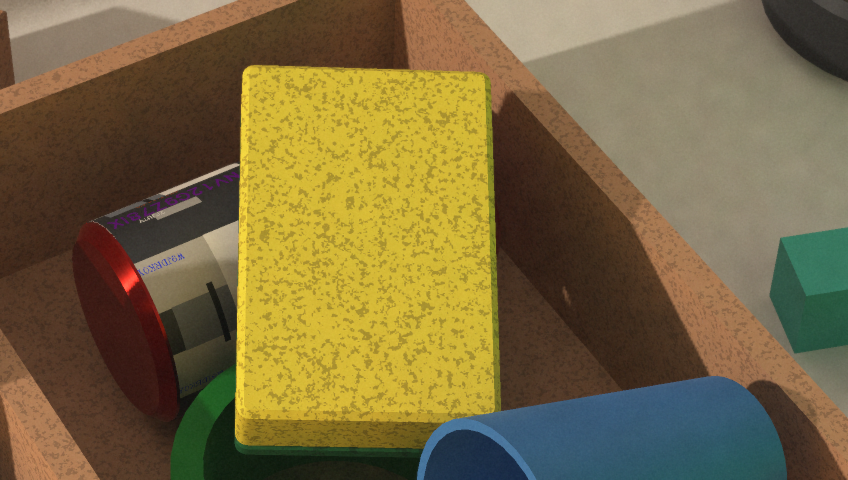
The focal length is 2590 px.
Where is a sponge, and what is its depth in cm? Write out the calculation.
Location: (364, 259)
Endpoints: (366, 456), (374, 69)
Apparent span = sqrt((374 - 366)**2 + (456 - 69)**2) = 387 px
Actual span ~ 11.5 cm
Distance from the camera = focal length * actual span / apparent span = 2590 * 11.5 / 387 = 77.0 cm
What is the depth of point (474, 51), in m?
0.826
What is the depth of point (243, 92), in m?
0.760
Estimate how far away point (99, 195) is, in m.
0.849
